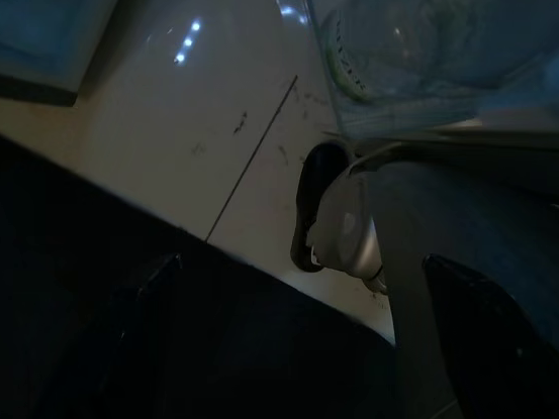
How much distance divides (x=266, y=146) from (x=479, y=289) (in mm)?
532

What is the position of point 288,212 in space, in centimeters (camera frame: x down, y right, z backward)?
(0.6, 1.4, -62.9)

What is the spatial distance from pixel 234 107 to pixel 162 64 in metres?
0.12

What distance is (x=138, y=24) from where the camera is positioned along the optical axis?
0.55 m

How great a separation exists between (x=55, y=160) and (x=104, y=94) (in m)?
0.12

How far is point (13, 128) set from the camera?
1.877ft

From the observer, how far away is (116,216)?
57.6 cm

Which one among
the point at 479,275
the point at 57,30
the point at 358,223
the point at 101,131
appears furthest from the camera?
the point at 101,131

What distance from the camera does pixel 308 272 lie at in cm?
64.5

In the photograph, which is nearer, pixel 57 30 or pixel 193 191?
pixel 57 30

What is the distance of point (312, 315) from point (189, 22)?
1.501ft

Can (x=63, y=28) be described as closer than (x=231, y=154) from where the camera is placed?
Yes

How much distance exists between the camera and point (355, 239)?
0.30 meters

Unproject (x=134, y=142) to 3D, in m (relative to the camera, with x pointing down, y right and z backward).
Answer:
(-0.097, -0.212, -0.593)

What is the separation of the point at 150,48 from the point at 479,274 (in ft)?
1.87

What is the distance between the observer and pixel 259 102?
1.926 feet

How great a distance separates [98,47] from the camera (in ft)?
1.79

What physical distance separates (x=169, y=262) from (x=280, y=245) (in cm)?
53.9

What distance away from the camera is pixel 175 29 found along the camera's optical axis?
556 millimetres

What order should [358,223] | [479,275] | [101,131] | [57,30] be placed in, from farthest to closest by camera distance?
[101,131] → [57,30] → [358,223] → [479,275]

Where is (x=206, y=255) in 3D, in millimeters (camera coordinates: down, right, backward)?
(71, -110, -609)

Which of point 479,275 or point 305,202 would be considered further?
point 305,202

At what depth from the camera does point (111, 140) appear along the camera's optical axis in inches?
23.22
